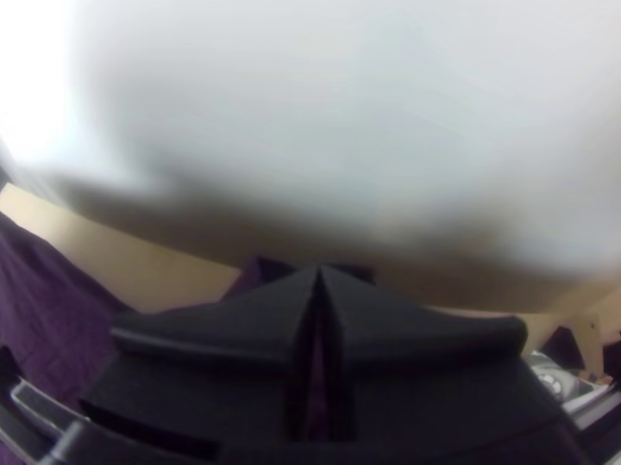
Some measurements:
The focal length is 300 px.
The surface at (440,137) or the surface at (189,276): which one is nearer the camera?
surface at (440,137)
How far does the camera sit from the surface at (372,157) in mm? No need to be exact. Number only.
273
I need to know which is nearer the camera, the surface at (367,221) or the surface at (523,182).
surface at (523,182)
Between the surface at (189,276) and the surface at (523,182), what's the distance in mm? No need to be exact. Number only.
390
